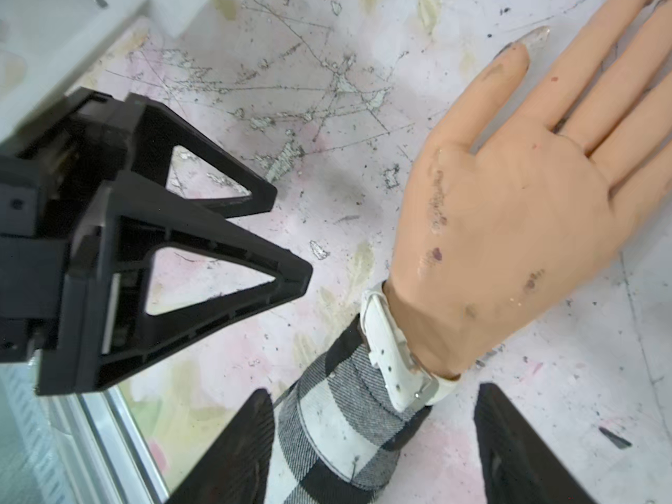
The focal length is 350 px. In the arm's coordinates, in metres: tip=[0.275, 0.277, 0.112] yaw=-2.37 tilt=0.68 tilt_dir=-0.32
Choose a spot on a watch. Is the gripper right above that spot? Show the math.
Watch: pixel (418, 389)
Going straight down, the gripper lands at: (418, 356)
Error right in the image: about -0.001 m
Error up in the image: about -0.012 m
Image right, in the arm's axes = (cos(yaw), sin(yaw)) = (cos(-2.37), sin(-2.37)) = (-0.717, -0.697)
Image up, in the arm's axes = (-sin(yaw), cos(yaw)) = (0.697, -0.717)
Move = error right * image right + error up * image up = -0.001 * (-0.717, -0.697) + (-0.012) * (0.697, -0.717) = (-0.008, 0.009) m
Target = tip + move = (0.275, 0.277) + (-0.008, 0.009) = (0.267, 0.286) m
Distance to move = sqrt((-0.008)^2 + 0.009^2) = 0.012 m
Lined up (within 0.02 m)? 0.012 < 0.02, so yes
